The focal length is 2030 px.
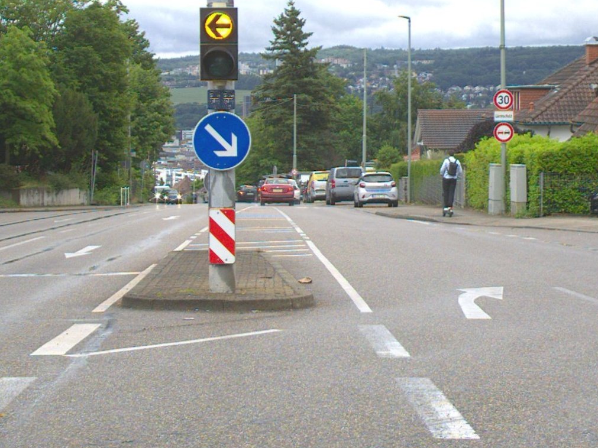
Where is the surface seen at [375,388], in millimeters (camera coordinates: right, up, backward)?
(496, -1057, -13149)

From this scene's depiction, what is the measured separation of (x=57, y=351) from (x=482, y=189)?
5677 centimetres

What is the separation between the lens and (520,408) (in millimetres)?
12156

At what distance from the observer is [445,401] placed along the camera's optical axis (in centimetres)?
1240

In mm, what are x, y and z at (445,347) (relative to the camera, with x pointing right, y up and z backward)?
(1177, -990, -16371)

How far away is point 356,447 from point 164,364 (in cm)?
425

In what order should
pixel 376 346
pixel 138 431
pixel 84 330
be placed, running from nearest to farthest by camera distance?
1. pixel 138 431
2. pixel 376 346
3. pixel 84 330

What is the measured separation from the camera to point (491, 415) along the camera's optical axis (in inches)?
461

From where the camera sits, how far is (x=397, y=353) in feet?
50.6

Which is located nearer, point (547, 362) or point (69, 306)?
point (547, 362)

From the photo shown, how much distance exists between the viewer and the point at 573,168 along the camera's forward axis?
186ft

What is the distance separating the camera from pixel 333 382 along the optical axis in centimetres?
1346

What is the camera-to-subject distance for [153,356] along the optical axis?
15.1 metres

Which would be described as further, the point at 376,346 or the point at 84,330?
the point at 84,330

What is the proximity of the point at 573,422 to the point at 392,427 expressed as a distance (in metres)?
1.06

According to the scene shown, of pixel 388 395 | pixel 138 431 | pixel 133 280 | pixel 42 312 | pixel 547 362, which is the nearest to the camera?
pixel 138 431

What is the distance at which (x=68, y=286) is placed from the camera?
929 inches

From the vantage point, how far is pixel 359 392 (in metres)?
12.9

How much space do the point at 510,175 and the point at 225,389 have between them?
4859 cm

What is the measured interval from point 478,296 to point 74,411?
33.9 feet

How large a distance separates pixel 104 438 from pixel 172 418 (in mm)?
1036

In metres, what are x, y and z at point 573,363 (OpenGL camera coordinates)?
(2.00, -1.01, -14.76)

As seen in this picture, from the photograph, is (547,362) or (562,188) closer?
(547,362)
